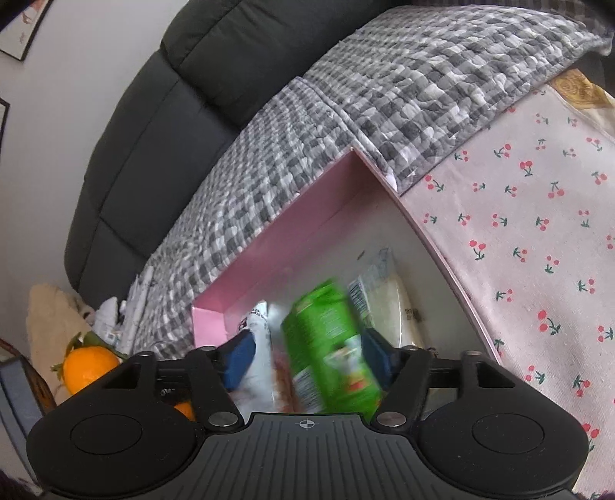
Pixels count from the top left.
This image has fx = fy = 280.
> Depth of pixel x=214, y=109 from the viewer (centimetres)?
67.6
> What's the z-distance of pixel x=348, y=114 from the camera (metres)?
0.286
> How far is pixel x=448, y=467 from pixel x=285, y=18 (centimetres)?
74.3
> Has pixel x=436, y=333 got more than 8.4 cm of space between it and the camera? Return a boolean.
True
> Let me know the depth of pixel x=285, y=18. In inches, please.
18.6
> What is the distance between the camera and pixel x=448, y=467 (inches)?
1.5
